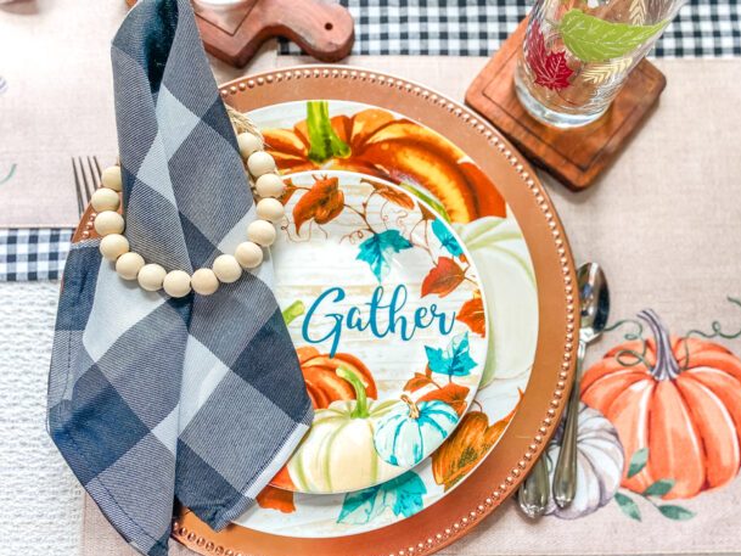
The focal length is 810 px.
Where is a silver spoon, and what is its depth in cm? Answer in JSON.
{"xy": [539, 471], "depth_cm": 53.6}
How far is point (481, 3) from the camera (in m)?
0.595
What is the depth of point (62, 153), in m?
0.562
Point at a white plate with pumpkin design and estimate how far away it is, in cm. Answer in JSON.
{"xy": [375, 326], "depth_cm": 51.1}
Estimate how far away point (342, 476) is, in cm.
48.1
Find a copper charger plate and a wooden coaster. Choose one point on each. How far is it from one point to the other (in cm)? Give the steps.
Copper charger plate: at (538, 387), depth ~ 51.3 cm
Wooden coaster: at (562, 142), depth ~ 56.1 cm
Offset in the image plane ~ 16.7 cm
Depth offset = 56.1 - 51.3 = 4.8 cm
Total distance = sqrt(offset in the image plane**2 + depth offset**2) = sqrt(16.7**2 + 4.8**2) = 17.4 cm
